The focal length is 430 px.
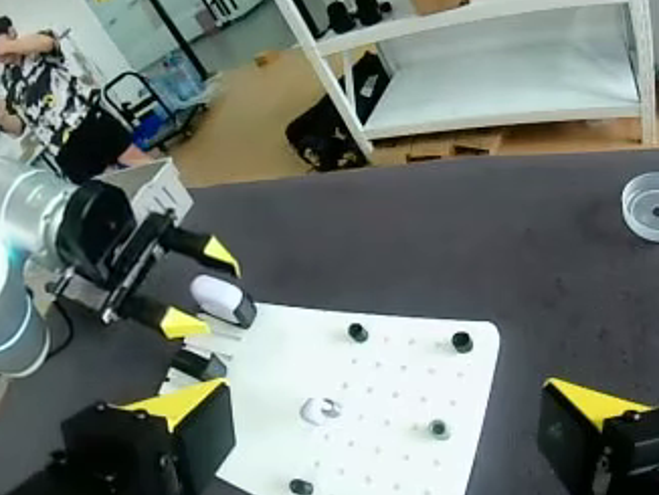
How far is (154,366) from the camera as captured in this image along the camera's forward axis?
42.5cm

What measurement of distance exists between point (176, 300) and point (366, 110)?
1.51m

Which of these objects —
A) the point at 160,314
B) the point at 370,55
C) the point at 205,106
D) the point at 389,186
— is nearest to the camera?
the point at 160,314

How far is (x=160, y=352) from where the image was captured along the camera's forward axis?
1.429 feet

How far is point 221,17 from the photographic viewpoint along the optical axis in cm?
349.3

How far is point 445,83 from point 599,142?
2.302 ft

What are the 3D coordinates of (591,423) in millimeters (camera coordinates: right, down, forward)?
(53, 38, 71)

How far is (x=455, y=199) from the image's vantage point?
0.37 m

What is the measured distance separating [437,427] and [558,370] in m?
0.08

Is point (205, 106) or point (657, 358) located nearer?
point (657, 358)

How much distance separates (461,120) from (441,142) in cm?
16.1

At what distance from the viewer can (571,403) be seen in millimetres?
82

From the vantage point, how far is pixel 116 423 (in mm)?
72

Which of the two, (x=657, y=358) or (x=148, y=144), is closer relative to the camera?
(x=657, y=358)

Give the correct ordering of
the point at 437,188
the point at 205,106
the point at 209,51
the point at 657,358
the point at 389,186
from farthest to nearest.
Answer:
1. the point at 209,51
2. the point at 205,106
3. the point at 389,186
4. the point at 437,188
5. the point at 657,358

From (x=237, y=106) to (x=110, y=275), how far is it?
310.0cm

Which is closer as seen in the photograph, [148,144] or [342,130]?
[342,130]

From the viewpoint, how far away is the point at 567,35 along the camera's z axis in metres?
1.46

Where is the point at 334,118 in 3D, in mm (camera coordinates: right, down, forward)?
(13, -582, 1876)

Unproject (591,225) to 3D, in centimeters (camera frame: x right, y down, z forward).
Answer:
(19.6, -1.7, 28.0)

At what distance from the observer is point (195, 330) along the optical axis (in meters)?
0.35

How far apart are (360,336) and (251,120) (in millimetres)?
2755

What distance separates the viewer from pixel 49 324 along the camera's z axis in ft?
2.14
